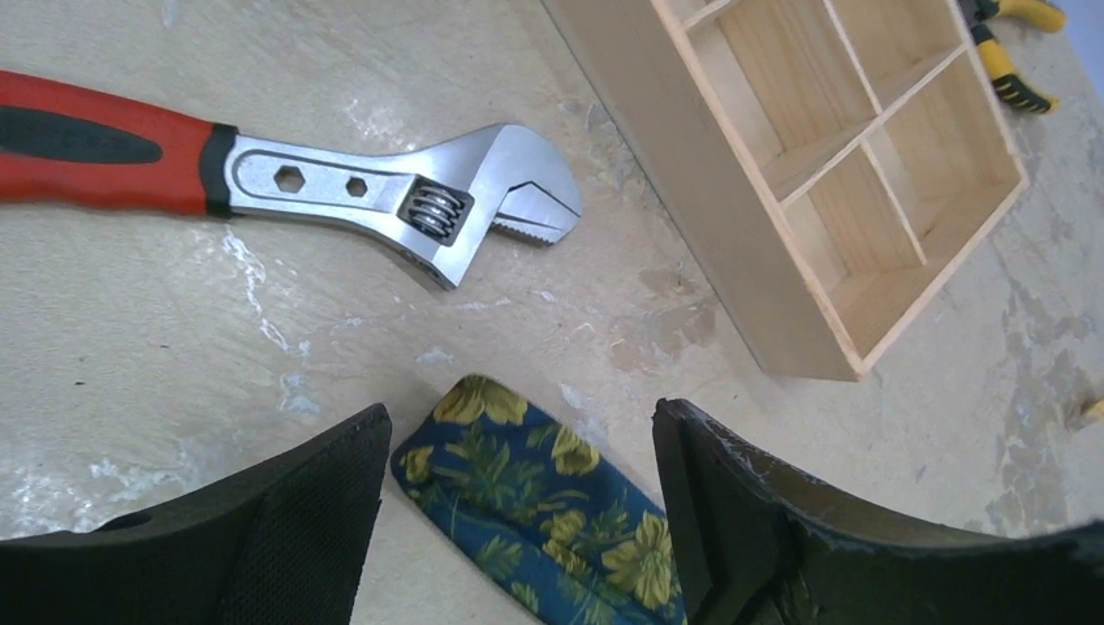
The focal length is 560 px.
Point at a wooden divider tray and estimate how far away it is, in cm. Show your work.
Position in the image: (806, 113)
Edges: (668, 209), (966, 31)
Span in pixels = sqrt((966 - 668)**2 + (209 - 31)**2) = 347 px
True span ~ 16.4 cm
Depth = focal length * true span / span in pixels = 560 * 16.4 / 347 = 26.5 cm
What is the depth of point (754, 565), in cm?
8.8
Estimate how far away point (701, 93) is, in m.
0.196
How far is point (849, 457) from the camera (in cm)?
29.7
